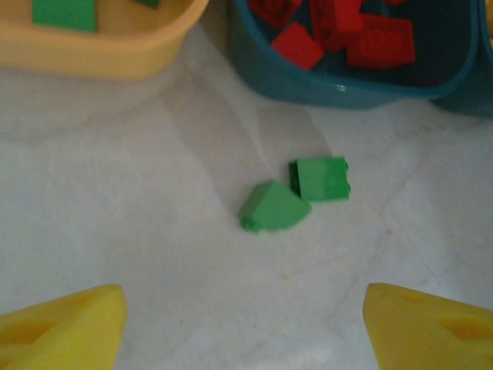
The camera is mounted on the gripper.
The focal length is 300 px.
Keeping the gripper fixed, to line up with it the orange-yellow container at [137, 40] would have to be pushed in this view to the right.
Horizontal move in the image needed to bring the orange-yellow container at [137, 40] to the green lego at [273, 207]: right.
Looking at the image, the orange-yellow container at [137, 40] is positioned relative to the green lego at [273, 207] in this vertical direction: up.
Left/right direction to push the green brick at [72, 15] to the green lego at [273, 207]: right.
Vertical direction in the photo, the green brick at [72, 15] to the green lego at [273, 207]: down.
